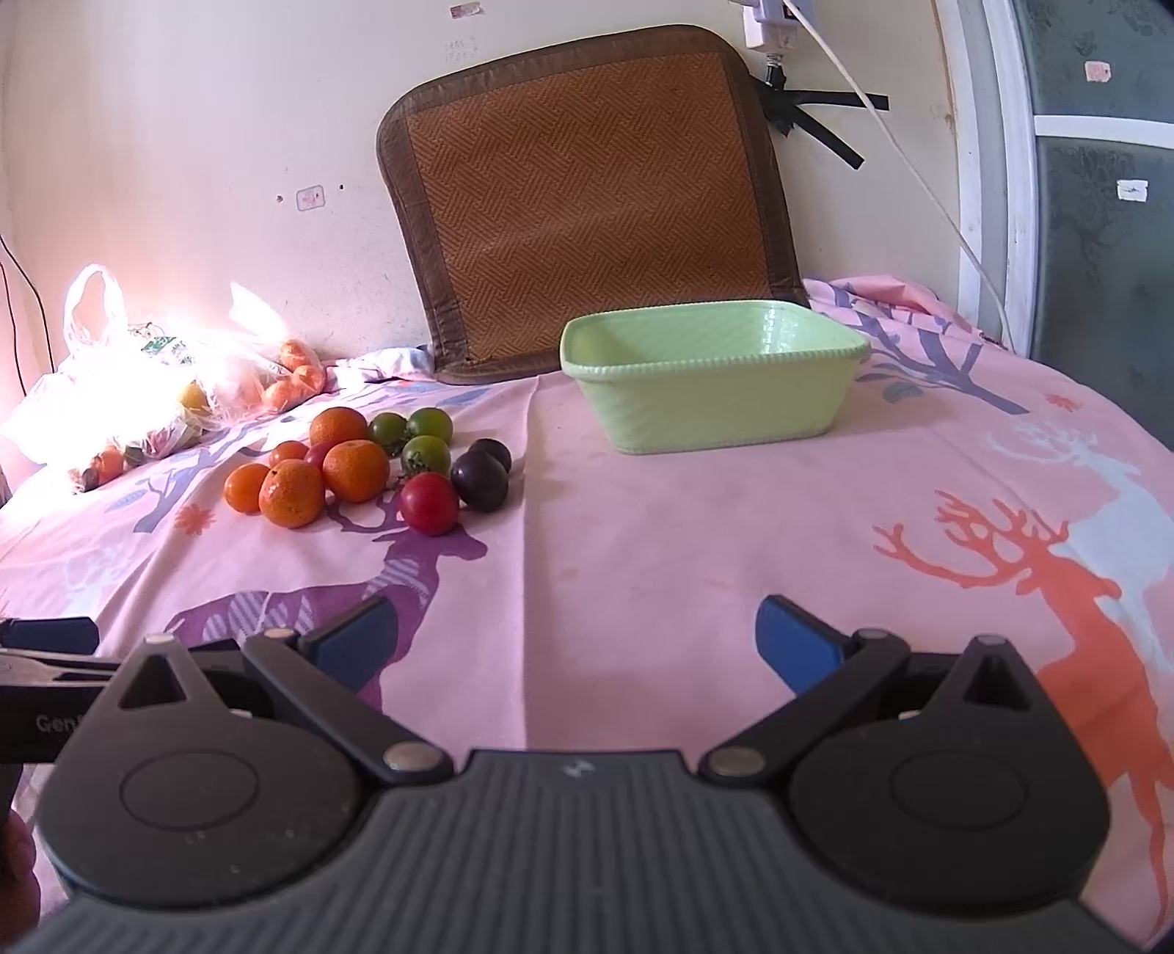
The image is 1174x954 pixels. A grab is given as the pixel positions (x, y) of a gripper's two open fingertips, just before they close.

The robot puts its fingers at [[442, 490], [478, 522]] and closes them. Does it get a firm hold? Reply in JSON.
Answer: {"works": true}

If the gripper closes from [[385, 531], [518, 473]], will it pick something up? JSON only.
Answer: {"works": true}

